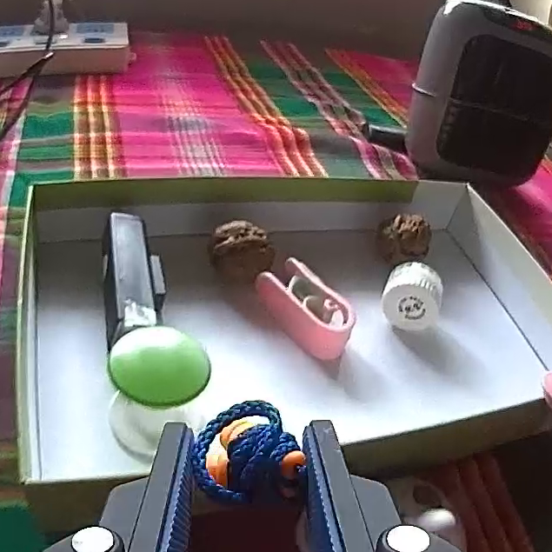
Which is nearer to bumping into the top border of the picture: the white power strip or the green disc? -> the white power strip
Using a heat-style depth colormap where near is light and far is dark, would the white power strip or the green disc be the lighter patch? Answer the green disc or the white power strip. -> the green disc
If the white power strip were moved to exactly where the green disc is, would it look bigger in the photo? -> yes
